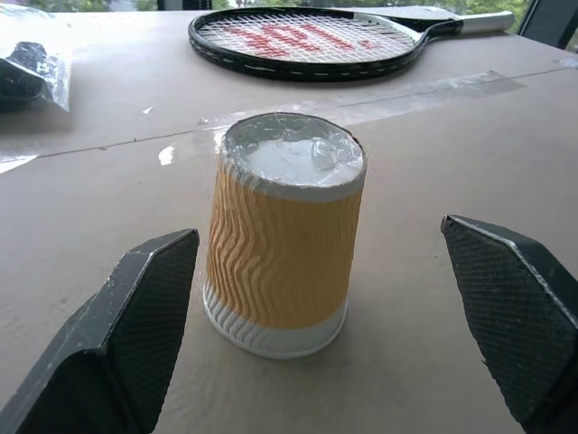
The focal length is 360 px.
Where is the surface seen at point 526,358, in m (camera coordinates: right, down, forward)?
(0.045, 0.027, 0.067)

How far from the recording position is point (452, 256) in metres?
0.101

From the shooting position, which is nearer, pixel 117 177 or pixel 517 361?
pixel 517 361

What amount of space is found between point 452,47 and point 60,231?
586 mm

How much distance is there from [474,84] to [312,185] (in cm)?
41.9

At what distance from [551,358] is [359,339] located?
0.101 m

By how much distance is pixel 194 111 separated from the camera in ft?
1.026

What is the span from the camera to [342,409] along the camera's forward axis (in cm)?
13.4

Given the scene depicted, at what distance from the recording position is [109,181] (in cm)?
22.7

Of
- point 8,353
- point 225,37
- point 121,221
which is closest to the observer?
point 8,353

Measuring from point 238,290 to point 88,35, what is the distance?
1.550 ft

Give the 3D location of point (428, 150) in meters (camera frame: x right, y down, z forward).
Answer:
(0.116, -0.058, 0.300)

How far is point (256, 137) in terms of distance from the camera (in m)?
0.126

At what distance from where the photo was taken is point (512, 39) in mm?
626

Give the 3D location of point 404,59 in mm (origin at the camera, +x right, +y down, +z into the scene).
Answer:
(140, -197, 437)

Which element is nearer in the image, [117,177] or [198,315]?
[198,315]

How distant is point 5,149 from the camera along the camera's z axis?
9.54 inches

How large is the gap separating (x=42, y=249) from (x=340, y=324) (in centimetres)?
15.3

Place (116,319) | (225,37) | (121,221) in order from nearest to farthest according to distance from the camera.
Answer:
1. (116,319)
2. (121,221)
3. (225,37)

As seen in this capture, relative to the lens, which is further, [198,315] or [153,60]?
[153,60]

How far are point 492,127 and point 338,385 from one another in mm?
318

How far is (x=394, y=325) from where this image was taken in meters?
0.165

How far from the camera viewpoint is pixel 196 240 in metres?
0.105
